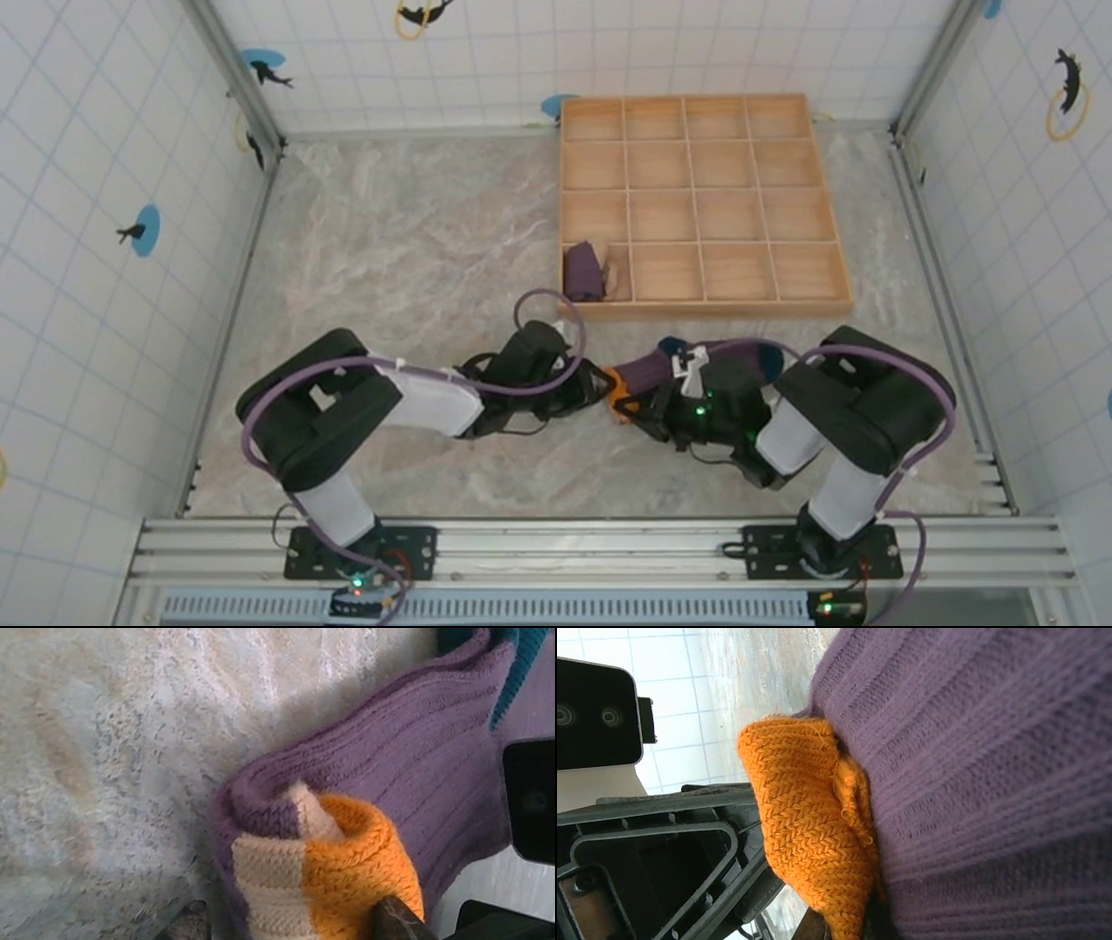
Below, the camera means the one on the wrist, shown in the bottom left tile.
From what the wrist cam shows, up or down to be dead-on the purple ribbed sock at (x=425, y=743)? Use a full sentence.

Per the wrist feed, pointing the jaws at the purple ribbed sock at (x=425, y=743) needs a move up.

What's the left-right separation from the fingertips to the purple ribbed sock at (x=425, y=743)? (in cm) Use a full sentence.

For the fingers to line up with the purple ribbed sock at (x=425, y=743), the hand should shift 3.7 cm right.

